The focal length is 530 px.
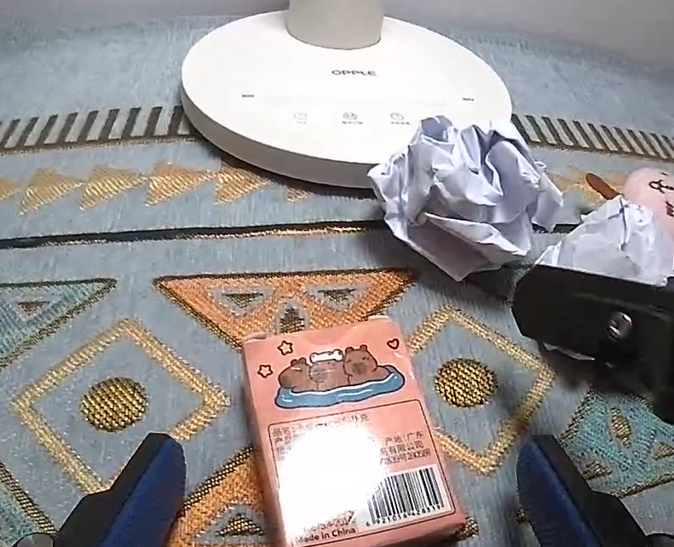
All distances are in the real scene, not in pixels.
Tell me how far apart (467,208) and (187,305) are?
0.089 metres

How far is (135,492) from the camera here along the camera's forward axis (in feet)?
0.286

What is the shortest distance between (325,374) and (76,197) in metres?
0.127

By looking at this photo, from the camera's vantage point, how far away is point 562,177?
226mm

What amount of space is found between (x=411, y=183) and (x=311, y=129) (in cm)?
5.8

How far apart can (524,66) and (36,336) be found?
308 millimetres

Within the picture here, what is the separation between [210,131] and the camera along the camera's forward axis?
20.1 cm

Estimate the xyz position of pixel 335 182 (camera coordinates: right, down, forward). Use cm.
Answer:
(-0.1, -3.4, 19.3)

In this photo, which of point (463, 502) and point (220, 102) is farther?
point (220, 102)

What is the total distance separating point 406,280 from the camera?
0.172 metres

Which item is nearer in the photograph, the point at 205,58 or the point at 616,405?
the point at 616,405

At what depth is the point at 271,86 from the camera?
215 millimetres

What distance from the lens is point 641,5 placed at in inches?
12.08

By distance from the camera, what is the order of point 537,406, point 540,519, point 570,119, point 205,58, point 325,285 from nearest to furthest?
point 540,519, point 537,406, point 325,285, point 205,58, point 570,119

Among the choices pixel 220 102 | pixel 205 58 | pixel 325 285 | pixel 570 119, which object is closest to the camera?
pixel 325 285

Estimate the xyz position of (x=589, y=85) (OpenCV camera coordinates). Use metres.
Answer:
(0.167, -0.127, 0.305)

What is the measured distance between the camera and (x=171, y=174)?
195mm

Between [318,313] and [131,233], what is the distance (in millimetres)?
72

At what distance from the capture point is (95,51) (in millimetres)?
262

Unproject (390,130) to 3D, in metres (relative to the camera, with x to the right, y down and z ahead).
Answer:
(0.021, -0.057, 0.202)

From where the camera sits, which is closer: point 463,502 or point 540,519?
point 540,519

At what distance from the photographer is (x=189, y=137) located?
0.213 metres
